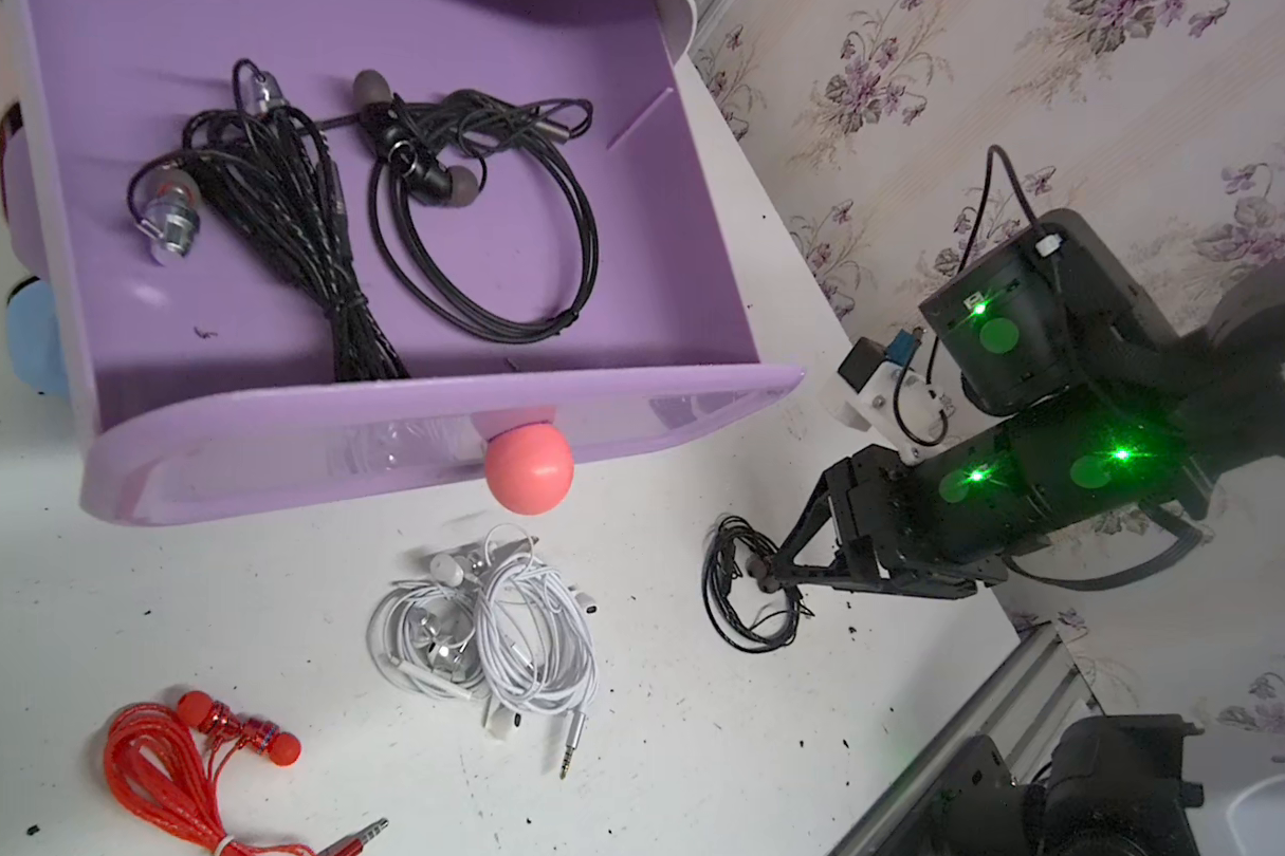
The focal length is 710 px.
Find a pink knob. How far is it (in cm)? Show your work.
Location: (532, 468)
Endpoints: (487, 481), (573, 459)
Size in pixels = √((573 − 487)² + (481 − 459)²) = 89 px
True size ≈ 2.3 cm
Distance = focal length × true size / size in pixels = 710 × 2.3 / 89 = 18.3 cm
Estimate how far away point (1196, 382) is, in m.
0.274
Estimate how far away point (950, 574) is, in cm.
37.5
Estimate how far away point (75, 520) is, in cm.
27.7
